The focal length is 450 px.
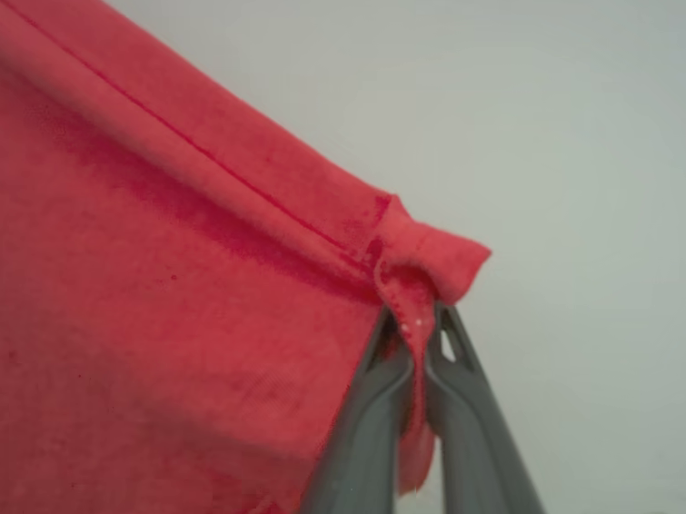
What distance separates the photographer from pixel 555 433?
0.344 m

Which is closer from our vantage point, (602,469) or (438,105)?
(438,105)

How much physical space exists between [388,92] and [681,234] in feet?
0.737

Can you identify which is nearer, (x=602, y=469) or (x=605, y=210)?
(x=605, y=210)

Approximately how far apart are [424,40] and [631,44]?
12.3 cm

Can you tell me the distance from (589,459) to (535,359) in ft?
0.380

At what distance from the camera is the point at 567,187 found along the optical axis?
0.923ft

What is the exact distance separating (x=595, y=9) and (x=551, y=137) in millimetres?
75

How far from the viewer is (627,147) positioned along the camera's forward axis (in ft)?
0.865

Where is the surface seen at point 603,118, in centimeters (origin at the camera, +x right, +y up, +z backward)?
(16.4, 9.0, -26.1)

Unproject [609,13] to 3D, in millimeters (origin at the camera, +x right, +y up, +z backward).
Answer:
(153, 143, -238)

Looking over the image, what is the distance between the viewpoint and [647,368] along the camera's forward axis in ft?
1.020

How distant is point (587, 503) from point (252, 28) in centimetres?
45.2

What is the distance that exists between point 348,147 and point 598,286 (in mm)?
204

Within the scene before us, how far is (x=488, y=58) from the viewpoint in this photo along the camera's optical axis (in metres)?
0.267

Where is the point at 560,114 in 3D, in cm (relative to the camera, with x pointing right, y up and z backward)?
(13.7, 9.2, -26.8)

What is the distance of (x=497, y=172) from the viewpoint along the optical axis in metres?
0.287

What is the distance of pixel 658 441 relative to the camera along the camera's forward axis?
1.072ft

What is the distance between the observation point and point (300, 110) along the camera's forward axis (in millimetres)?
299

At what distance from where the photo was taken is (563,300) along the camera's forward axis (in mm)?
306

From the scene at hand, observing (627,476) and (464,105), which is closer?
(464,105)
